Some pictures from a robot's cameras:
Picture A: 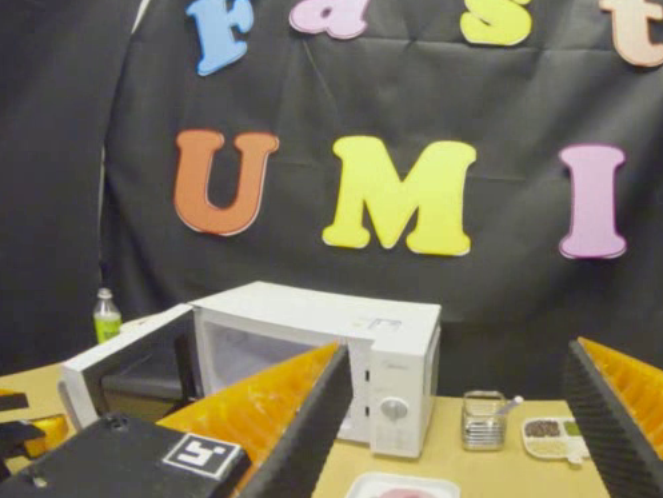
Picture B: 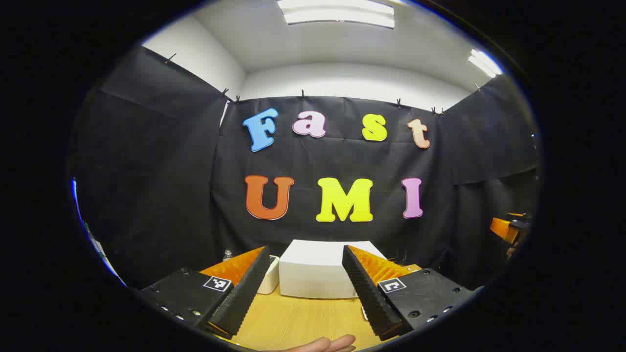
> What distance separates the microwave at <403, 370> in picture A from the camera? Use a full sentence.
As far as I can tell, the microwave at <403, 370> in picture A is 60.9 cm from the camera.
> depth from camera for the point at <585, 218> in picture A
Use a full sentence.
Measured from the camera, the point at <585, 218> in picture A is 89.4 cm away.
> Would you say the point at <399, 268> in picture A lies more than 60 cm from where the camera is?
Yes.
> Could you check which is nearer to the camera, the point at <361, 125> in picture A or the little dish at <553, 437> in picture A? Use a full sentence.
Out of the point at <361, 125> in picture A and the little dish at <553, 437> in picture A, closest to the camera is the little dish at <553, 437> in picture A.
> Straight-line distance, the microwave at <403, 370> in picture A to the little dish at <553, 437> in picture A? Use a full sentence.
The real-world distance between the microwave at <403, 370> in picture A and the little dish at <553, 437> in picture A is approximately 36.5 cm.
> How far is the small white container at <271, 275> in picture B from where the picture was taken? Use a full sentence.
In camera coordinates, the small white container at <271, 275> in picture B has a depth of 51.4 cm.
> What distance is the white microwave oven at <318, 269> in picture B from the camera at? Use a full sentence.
The scene depth at the white microwave oven at <318, 269> in picture B is 46.3 cm.
